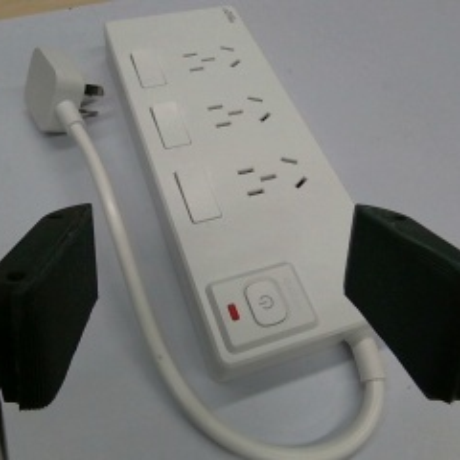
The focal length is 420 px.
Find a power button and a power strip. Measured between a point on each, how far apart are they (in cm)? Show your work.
Power button: at (267, 303), depth ~ 16.5 cm
Power strip: at (255, 206), depth ~ 19.2 cm
Difference in the image plane ~ 4.0 cm
Depth difference = 19.2 - 16.5 = 2.7 cm
Straight-line distance = sqrt(difference in the image plane**2 + depth difference**2) = sqrt(4.0**2 + 2.7**2) = 4.8 cm
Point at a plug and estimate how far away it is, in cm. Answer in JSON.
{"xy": [56, 83], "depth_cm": 20.8}
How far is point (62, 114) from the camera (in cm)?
21.1
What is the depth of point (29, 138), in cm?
23.5
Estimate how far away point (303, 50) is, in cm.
29.0
